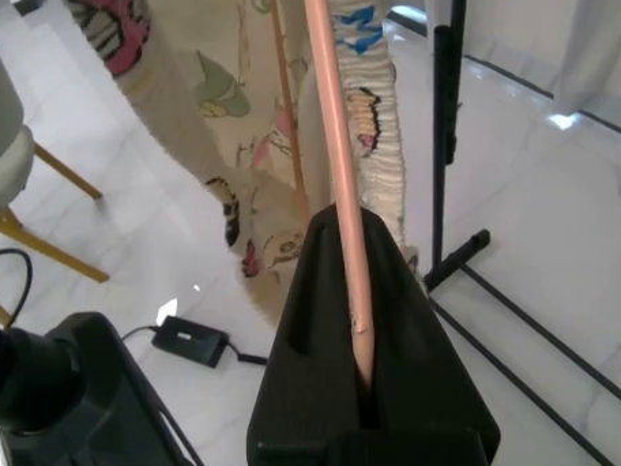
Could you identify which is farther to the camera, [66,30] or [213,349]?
[66,30]

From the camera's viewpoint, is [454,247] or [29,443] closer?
[29,443]

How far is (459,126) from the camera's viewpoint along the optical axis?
1.56 meters

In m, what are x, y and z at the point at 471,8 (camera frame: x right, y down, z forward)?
(0.585, -0.812, 1.587)

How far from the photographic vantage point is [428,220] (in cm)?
135.8

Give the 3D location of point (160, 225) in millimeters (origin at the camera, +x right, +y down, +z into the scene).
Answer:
(-533, -26, 1558)

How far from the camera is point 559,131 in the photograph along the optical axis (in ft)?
4.77

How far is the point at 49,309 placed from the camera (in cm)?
143.2

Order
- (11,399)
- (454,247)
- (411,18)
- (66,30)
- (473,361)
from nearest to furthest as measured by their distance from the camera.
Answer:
(11,399)
(473,361)
(454,247)
(411,18)
(66,30)

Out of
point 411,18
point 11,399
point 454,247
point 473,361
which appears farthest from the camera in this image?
point 411,18

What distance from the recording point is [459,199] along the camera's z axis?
138.1 centimetres

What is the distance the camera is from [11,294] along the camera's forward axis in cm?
149.6

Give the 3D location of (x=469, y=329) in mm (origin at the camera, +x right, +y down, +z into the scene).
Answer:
(409, 248, 1140)

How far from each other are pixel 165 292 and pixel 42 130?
1254 mm

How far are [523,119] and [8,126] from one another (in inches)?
62.06

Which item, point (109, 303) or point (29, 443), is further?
point (109, 303)

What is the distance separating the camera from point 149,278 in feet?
4.68

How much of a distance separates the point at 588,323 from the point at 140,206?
1.46 meters

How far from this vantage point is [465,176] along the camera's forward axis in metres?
1.43

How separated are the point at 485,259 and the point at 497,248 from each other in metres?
0.05

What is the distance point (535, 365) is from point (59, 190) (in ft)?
5.89

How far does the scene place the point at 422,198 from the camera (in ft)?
4.63

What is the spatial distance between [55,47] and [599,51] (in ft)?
8.97
